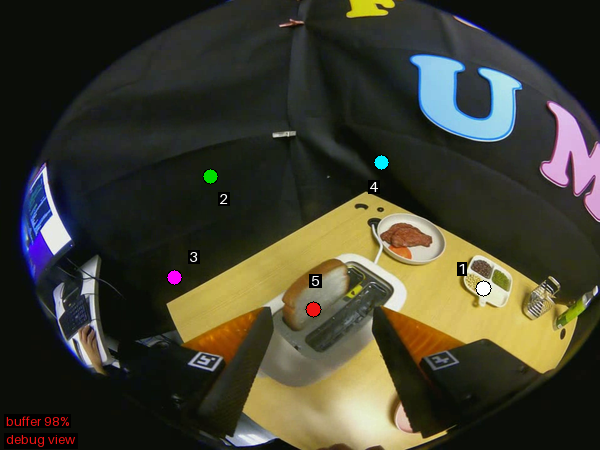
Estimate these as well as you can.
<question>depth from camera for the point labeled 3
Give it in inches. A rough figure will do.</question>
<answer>28 inches.</answer>
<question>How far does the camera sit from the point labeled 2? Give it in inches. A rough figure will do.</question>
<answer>26 inches.</answer>
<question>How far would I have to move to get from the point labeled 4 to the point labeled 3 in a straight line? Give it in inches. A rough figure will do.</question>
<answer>38 inches.</answer>
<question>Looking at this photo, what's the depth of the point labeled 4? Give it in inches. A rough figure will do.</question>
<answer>27 inches.</answer>
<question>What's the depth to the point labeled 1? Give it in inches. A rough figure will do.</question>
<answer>13 inches.</answer>
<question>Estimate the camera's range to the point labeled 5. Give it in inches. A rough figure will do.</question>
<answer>8 inches.</answer>
